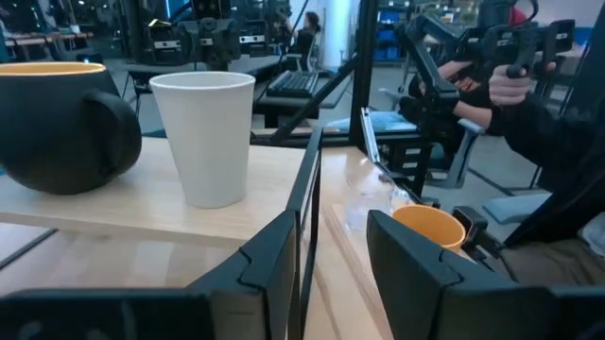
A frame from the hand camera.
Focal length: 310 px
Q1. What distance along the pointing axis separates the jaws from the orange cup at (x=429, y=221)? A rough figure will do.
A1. 23 cm

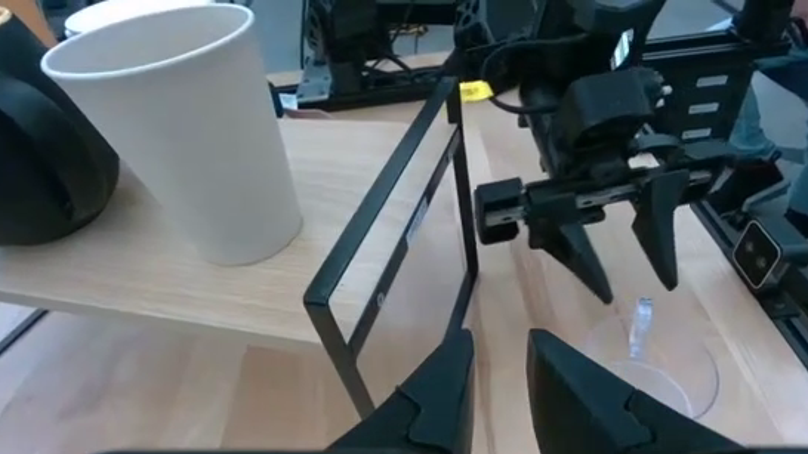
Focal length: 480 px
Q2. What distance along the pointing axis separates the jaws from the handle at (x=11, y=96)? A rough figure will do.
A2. 13 cm

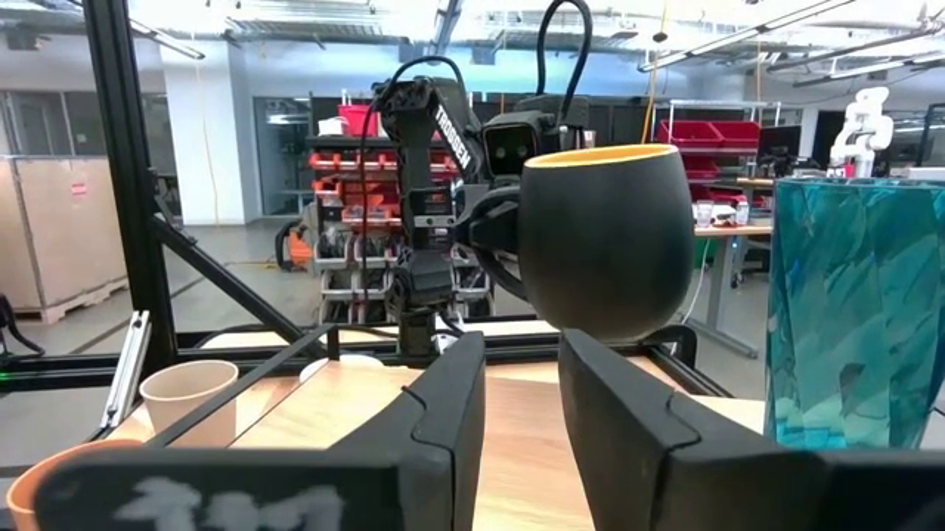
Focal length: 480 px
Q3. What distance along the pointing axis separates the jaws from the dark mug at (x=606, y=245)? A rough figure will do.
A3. 14 cm

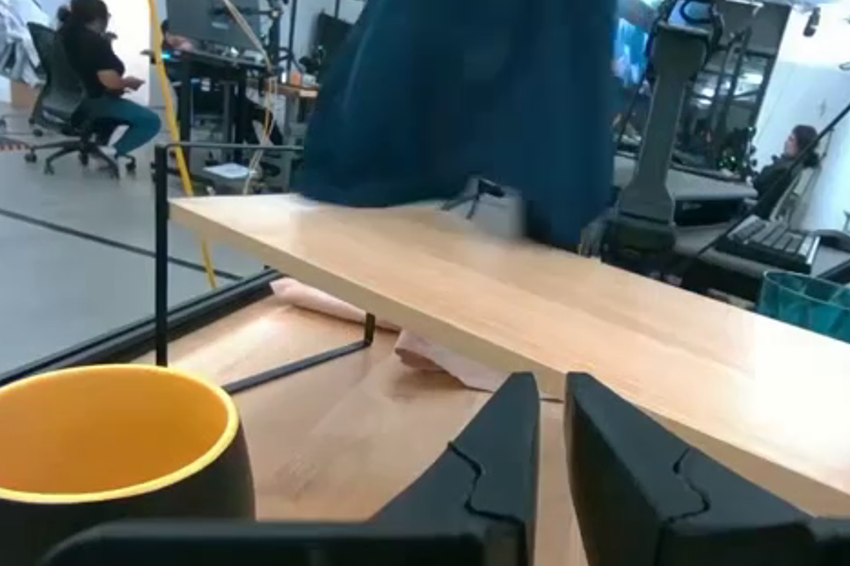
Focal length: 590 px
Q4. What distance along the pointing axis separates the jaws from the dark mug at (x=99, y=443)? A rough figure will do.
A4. 10 cm

